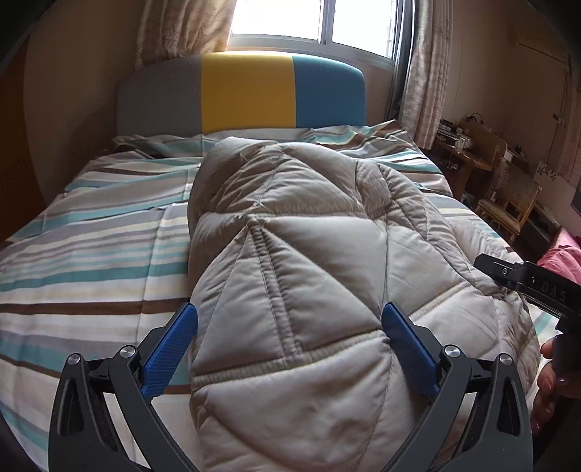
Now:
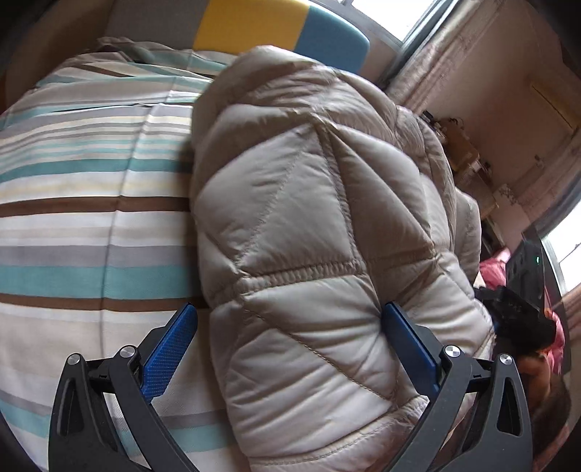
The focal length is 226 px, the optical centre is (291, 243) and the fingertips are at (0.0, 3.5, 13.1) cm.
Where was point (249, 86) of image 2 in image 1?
[211, 191]
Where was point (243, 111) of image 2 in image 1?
[208, 222]
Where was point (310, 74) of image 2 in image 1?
[256, 162]
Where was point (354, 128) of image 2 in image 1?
[294, 212]
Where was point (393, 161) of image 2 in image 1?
[334, 241]
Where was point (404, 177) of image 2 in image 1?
[345, 258]
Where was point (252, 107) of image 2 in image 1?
[214, 215]
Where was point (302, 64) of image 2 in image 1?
[250, 151]
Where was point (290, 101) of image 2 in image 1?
[238, 203]
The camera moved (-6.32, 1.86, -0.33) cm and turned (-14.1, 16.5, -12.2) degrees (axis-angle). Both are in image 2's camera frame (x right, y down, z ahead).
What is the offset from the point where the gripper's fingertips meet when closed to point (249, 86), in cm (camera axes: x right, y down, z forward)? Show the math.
In image 1: (211, 191)
Lens distortion: large, but it mostly cancels out here
Corrected for the turn = (211, 191) rotated by (14.1, -16.5, 12.2) degrees = (136, 83)
Disparity in x = 136 - 249 = -113 px
Pixels from centre = 136 - 291 = -155 px
Depth = (focal length · move right - pixels from centre · move ahead) / disparity = (226 · (-6.32) - (-155) · (-0.33)) / (-113) = (-1428.32 - 51.15) / (-113) = -1479.47 / (-113) = 13.1 cm
Right of the camera ≈ -3.0 cm
Down from the camera ≈ -11.3 cm
Offset = (right, down, depth) - fingertips = (-3.0, -11.3, 13.1) - (0.0, 3.5, 13.1) = (-3.0, -14.8, 0.0) cm
Between the fingers? no
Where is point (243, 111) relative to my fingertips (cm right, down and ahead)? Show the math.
In image 1: (208, 222)
Lens distortion: large, but it mostly cancels out here
Corrected for the turn = (208, 222) rotated by (14.1, -16.5, 12.2) degrees = (128, 124)
Disparity in x = 128 - 243 = -115 px
Pixels from centre = 128 - 291 = -163 px
Depth = (focal length · move right - pixels from centre · move ahead) / disparity = (226 · (-6.32) - (-163) · (-0.33)) / (-115) = (-1428.32 - 53.79) / (-115) = -1482.11 / (-115) = 12.9 cm
Right of the camera ≈ -3.2 cm
Down from the camera ≈ -8.8 cm
Offset = (right, down, depth) - fingertips = (-3.2, -8.8, 12.9) - (0.0, 3.5, 13.1) = (-3.2, -12.3, -0.2) cm
Between the fingers? no
